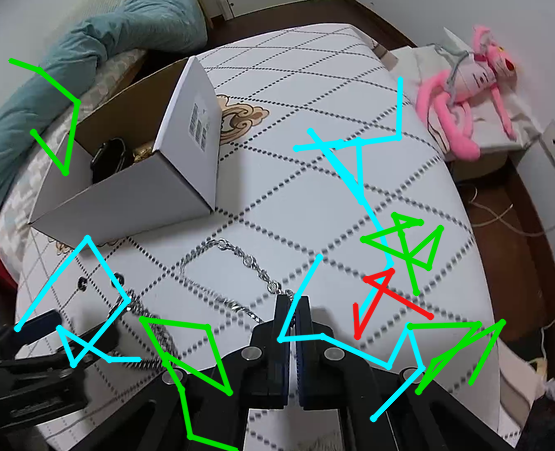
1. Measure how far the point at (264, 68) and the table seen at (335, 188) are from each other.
Around 19.0 cm.
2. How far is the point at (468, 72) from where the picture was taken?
Around 40.8 cm.
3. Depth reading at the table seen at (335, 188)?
Around 16.5 cm.
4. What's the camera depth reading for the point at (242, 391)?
Around 6.3 cm.
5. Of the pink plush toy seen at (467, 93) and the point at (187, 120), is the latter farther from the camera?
No.
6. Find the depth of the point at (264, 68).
Around 25.5 cm.
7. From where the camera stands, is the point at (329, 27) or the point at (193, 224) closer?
The point at (193, 224).
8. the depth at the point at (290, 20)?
Around 129.8 cm.
